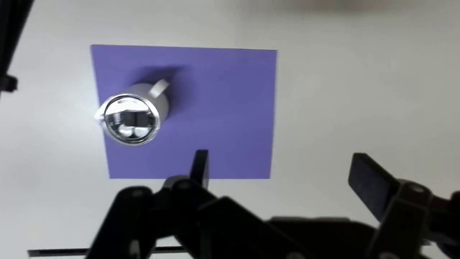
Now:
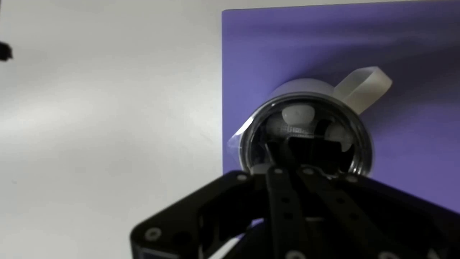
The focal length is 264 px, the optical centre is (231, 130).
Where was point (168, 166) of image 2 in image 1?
[62, 140]
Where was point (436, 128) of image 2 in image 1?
[206, 105]
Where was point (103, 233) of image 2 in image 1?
[11, 197]
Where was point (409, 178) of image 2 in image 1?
[200, 131]
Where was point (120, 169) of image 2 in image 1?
[24, 147]
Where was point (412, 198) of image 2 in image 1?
on the gripper
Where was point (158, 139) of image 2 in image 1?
[52, 123]
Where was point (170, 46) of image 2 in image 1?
[55, 63]
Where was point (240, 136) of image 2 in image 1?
[98, 113]
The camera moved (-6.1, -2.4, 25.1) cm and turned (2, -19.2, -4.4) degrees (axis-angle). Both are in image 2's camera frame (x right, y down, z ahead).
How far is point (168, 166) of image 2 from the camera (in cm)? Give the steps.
Same point in image 1: (62, 140)
Lens distortion: small
Without the rotation = (62, 140) rotated by (-2, 19.2, 4.4) degrees = (167, 139)
Disparity in y = 139 − 166 = -27 px
Pixels from centre = 139 − 130 = 9 px
Depth = (focal length × move down − pixels from centre × move ahead) / disparity = (264 × (-2.4) − 9 × 25.1) / (-27) = (-633.6 − 225.9) / (-27) = -859.5 / (-27) = 31.8 cm
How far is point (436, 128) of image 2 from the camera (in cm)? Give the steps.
Same point in image 1: (206, 105)
Lens distortion: small
Without the rotation = (206, 105) rotated by (-2, 19.2, 4.4) degrees = (297, 115)
Disparity in x = 297 − 436 = -139 px
Pixels from centre = 297 − 231 = 66 px
Depth = (focal length × move right − pixels from centre × move ahead) / disparity = (264 × (-6.1) − 66 × 25.1) / (-139) = (-1610.4 − 1656.6) / (-139) = -3267 / (-139) = 23.5 cm
